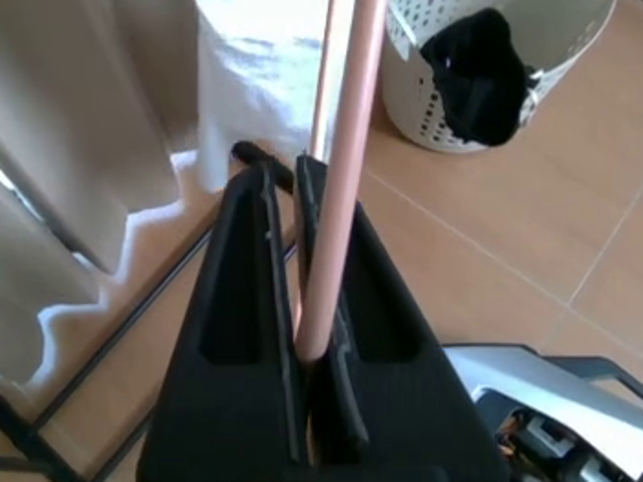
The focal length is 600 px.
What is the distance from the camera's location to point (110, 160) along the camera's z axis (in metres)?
0.98

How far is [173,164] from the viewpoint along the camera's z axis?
1.19 meters

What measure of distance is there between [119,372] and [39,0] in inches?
29.55

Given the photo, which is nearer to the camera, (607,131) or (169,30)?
(169,30)

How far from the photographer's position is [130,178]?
1075mm

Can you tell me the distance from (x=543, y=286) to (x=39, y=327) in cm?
102.5

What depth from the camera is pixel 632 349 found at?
4.086 ft

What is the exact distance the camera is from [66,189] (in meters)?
0.90

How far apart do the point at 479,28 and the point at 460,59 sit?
0.06 m

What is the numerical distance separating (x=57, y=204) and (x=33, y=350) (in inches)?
14.97

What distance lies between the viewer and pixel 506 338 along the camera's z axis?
123.6 centimetres

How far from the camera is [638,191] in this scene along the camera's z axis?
1.36 meters

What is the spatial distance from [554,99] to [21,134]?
1.17 metres

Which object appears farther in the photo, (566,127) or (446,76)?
(566,127)

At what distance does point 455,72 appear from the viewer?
41.66 inches

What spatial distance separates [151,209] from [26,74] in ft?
1.93

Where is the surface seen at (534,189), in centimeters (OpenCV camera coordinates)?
(45.1, -11.3, 135.1)

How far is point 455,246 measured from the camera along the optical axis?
129.5 centimetres

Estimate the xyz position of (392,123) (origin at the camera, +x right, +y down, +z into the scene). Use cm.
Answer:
(15.7, -27.1, 138.4)

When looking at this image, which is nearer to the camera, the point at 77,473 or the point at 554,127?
the point at 77,473

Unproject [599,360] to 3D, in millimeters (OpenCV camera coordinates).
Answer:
(430, 186, 1004)
